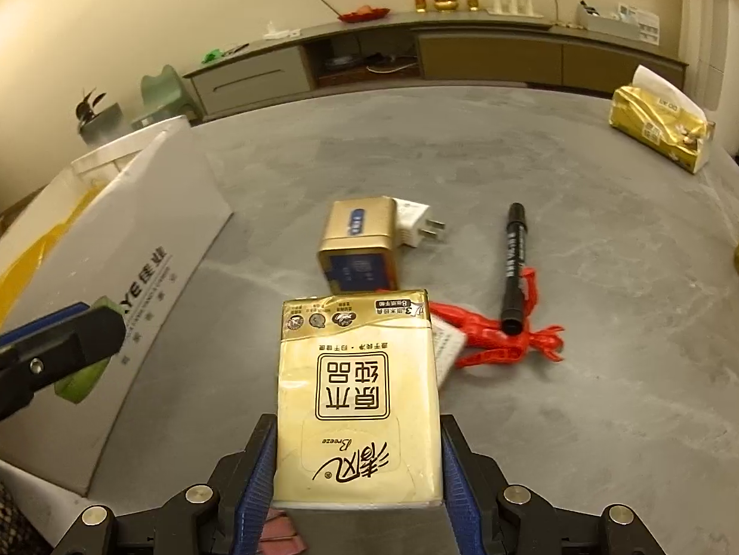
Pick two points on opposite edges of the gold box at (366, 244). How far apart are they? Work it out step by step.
Real span ≈ 5.0 cm
Edges: (319, 247), (399, 243)
Apparent span = √((399 − 319)² + (247 − 243)²) = 80 px
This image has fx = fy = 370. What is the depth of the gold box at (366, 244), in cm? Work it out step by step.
Depth = focal length × real span / apparent span = 370 × 5.0 / 80 = 23.1 cm
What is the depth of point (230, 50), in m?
1.45
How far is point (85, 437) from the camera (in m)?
0.21
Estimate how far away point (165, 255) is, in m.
0.28
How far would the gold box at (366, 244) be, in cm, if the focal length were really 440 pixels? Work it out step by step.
Depth = focal length × real span / apparent span = 440 × 5.0 / 80 = 27.5 cm
